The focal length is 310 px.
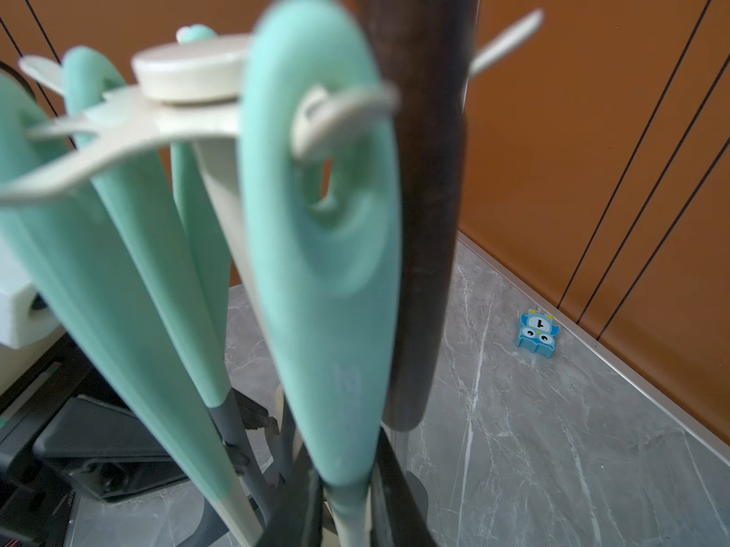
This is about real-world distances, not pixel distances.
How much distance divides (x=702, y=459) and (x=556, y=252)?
0.978ft

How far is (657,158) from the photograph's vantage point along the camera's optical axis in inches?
15.68

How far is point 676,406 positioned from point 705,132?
0.315 m

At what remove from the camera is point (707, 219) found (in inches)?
14.75

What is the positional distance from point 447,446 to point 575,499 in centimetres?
13.5

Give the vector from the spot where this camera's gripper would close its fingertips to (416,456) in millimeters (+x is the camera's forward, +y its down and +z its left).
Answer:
(288, 160, -67)

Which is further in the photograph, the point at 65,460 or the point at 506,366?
the point at 506,366

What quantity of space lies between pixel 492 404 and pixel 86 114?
478 millimetres

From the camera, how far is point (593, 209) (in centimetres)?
48.3

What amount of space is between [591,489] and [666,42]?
1.543 ft

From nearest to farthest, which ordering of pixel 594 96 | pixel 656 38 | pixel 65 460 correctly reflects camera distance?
pixel 65 460
pixel 656 38
pixel 594 96

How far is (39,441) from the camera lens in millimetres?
110

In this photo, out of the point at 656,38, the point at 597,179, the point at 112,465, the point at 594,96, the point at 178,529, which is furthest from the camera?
the point at 597,179

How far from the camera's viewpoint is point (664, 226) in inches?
16.27

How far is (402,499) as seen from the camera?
0.068 metres

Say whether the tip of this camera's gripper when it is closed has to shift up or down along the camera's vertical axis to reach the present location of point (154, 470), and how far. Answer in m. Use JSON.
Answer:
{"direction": "down", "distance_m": 0.042}

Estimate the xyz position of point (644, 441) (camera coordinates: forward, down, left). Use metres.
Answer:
(0.396, 0.188, -0.336)

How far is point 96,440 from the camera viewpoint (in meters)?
0.118

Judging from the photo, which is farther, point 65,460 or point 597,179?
point 597,179

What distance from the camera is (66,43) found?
369 mm

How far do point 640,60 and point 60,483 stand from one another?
24.42 inches

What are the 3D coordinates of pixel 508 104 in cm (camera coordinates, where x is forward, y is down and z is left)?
(55.3, -28.0, -25.1)

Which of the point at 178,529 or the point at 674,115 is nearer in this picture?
the point at 178,529

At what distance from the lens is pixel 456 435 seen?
1.321ft

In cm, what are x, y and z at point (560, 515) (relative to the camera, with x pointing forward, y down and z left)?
(34.3, 23.8, -20.5)

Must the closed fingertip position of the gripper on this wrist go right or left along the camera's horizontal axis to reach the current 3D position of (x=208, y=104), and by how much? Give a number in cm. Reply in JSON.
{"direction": "left", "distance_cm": 2.1}

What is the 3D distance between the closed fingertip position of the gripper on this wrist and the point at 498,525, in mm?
343
